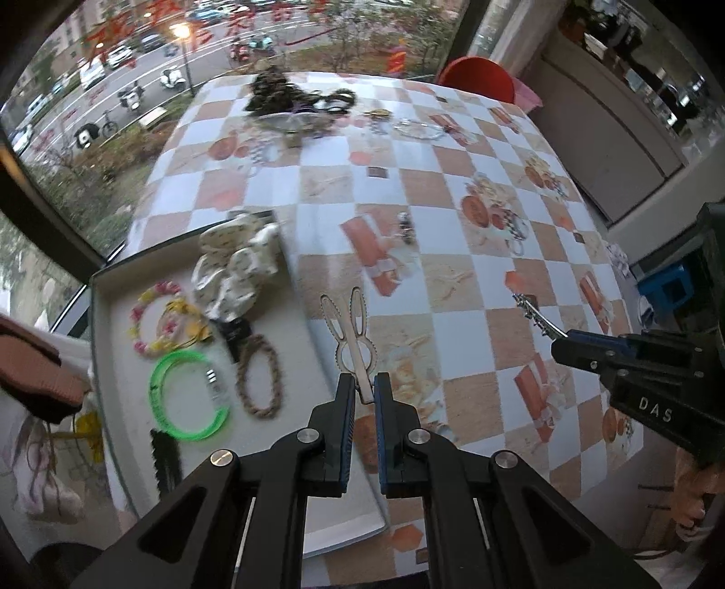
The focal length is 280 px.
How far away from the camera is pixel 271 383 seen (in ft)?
0.719

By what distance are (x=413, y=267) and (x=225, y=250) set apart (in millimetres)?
184

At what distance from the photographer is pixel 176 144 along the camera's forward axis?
28.9 centimetres

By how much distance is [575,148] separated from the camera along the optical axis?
46.58 inches

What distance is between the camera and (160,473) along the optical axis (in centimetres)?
16.5

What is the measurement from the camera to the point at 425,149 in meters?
0.359

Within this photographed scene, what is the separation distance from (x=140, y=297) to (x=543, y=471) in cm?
46.9

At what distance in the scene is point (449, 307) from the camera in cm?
27.7

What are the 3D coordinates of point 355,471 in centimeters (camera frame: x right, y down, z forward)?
(-0.9, 13.6, 20.8)

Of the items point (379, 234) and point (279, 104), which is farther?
point (279, 104)

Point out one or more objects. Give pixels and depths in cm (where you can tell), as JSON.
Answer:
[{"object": "silver rabbit-shaped hair clip", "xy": [348, 330]}, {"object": "white patterned scrunchie", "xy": [236, 267], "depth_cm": 21.1}, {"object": "chain", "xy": [419, 129]}, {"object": "clear dish", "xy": [290, 120]}, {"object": "braided brown hair tie", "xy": [261, 378]}, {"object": "white tray", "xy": [118, 290]}]

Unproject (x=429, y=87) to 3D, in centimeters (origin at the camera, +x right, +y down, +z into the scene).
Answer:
(13.8, -47.9, 45.3)

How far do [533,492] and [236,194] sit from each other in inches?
13.67

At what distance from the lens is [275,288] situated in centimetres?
24.8

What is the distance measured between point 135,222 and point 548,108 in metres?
2.013

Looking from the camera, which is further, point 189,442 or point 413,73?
point 413,73

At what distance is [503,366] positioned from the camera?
0.266 metres

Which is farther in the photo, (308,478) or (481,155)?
(481,155)
